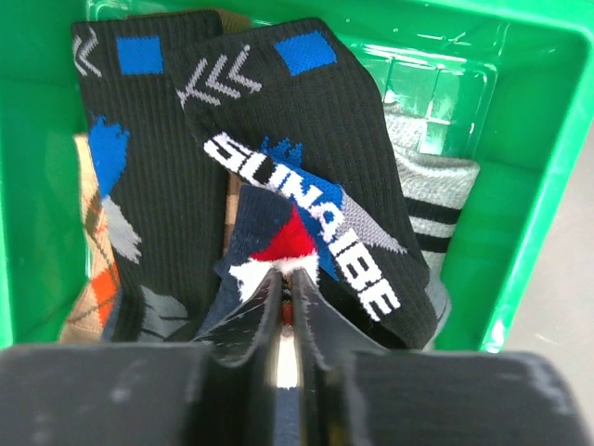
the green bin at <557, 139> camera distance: 14.3 centimetres.
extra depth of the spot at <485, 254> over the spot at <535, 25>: 4.1 centimetres.
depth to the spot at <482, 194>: 18.8 centimetres.
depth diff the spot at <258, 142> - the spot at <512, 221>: -2.3 centimetres.
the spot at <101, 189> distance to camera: 19.2 centimetres.
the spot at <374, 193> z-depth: 14.9 centimetres.
